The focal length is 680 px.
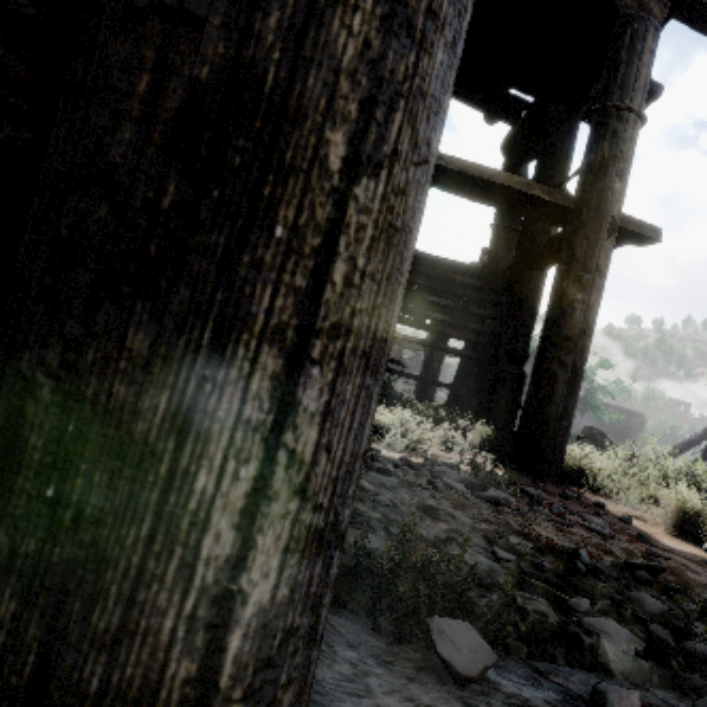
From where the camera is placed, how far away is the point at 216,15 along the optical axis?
2.54ft

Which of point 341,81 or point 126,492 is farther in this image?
point 341,81

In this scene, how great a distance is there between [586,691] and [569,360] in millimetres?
4399

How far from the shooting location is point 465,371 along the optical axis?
10.8 m

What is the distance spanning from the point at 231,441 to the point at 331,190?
0.31 metres

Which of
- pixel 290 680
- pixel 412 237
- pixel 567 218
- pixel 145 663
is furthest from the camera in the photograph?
pixel 567 218

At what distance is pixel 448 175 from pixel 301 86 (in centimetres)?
604

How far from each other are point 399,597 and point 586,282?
477 cm

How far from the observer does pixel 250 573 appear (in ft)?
2.54

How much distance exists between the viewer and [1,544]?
0.74 meters

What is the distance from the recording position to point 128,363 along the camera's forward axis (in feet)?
2.44

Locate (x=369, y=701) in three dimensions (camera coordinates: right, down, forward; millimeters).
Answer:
(30, 729, 1430)

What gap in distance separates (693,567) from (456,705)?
227 centimetres

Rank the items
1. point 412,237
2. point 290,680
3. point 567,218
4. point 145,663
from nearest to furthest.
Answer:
point 145,663 → point 290,680 → point 412,237 → point 567,218

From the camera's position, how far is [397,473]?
3400 mm

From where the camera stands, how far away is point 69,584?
0.72 metres

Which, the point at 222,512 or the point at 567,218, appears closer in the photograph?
the point at 222,512

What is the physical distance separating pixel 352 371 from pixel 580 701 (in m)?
1.45

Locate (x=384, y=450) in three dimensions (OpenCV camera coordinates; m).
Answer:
(0.18, 0.61, 4.26)

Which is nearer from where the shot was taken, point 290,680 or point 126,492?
point 126,492

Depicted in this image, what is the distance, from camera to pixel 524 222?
8571 millimetres

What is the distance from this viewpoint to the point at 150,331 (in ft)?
2.45

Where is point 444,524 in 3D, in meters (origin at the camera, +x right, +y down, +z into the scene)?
(0.36, 0.70, 2.82)
